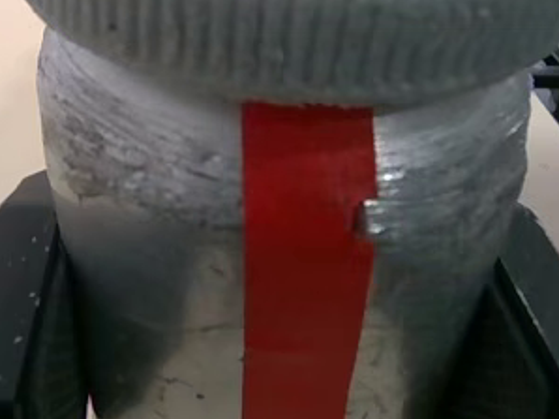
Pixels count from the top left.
> How far does the camera sit from the point at [235, 367], in cm? Number only.
6.5
> distance the jar at [276, 397] and the point at [473, 262]
[cm] Number only. If something is missing from the image, reply "NOT_FOUND".
2.0
> Compute the depth of the point at [447, 341] in camera coordinates. [cm] Number only.
7.1
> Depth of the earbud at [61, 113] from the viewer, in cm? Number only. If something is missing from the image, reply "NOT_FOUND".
NOT_FOUND
